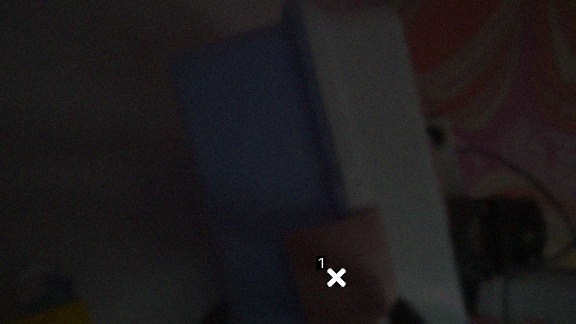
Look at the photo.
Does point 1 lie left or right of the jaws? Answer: right
